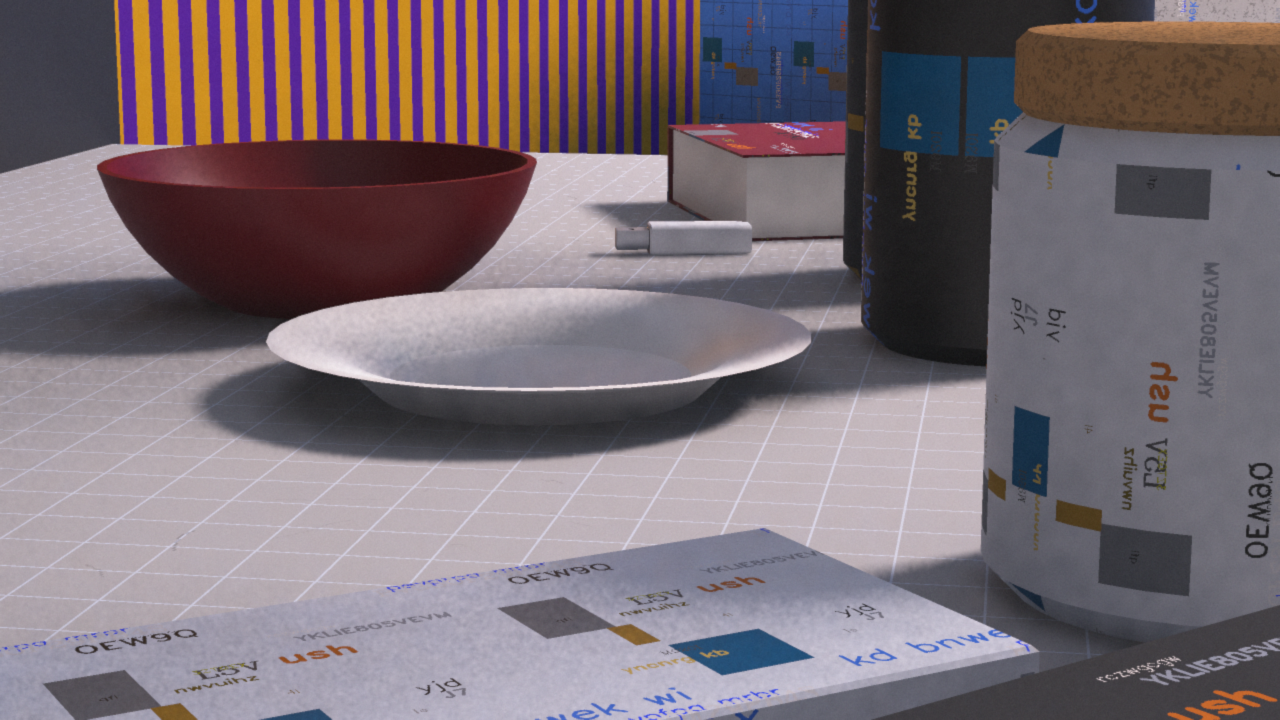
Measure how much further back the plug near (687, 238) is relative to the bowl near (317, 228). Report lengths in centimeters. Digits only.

16.3

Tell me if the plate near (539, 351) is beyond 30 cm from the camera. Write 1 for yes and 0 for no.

1

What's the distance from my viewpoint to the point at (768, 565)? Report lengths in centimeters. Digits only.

35.3

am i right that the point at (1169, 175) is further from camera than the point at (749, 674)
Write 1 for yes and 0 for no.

1

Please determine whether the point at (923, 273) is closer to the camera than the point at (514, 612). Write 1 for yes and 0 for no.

0

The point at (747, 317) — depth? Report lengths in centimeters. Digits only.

62.4

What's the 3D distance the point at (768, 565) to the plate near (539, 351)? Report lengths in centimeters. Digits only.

27.9

